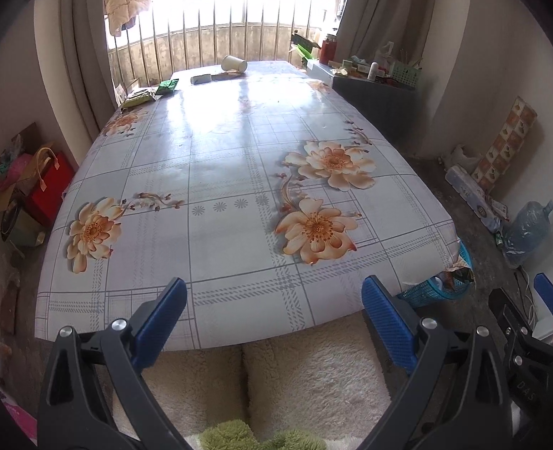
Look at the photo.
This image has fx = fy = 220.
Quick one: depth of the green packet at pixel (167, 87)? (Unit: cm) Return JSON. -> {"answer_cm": 44.0}
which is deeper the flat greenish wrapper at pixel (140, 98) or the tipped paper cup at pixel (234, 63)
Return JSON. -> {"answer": "tipped paper cup"}
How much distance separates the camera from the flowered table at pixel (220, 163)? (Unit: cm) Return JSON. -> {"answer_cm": 28.6}
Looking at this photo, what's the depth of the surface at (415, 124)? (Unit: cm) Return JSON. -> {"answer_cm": 108.9}
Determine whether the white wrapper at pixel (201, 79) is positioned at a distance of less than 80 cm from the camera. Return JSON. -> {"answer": true}
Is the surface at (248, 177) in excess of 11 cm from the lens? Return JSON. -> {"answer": true}
